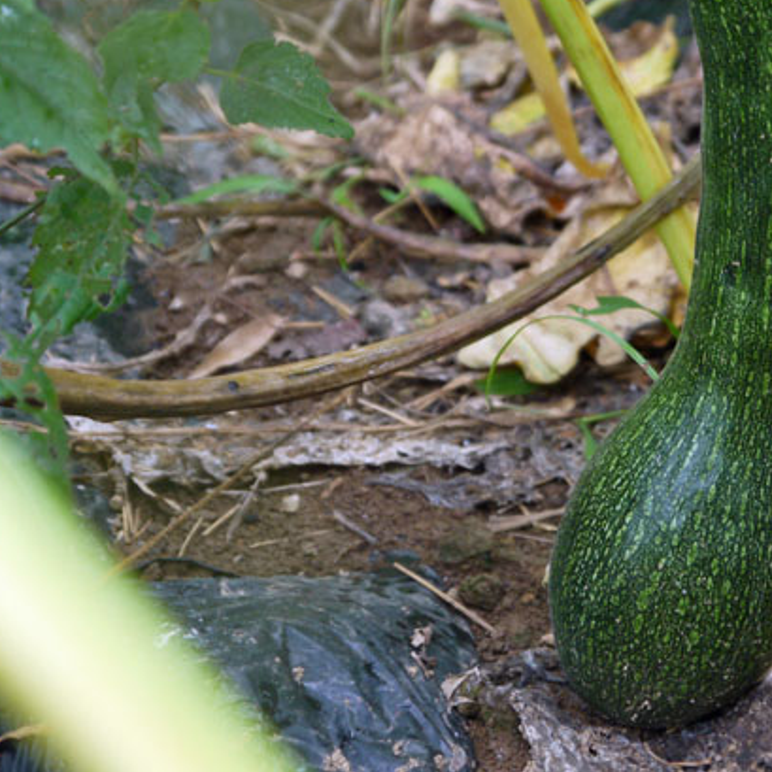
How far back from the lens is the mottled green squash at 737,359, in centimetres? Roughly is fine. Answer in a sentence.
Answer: Seen from the camera, the mottled green squash at 737,359 lies at a depth of 56 cm.
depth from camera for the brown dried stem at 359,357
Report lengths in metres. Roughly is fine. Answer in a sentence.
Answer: The brown dried stem at 359,357 lies at roughly 0.60 m from the camera.
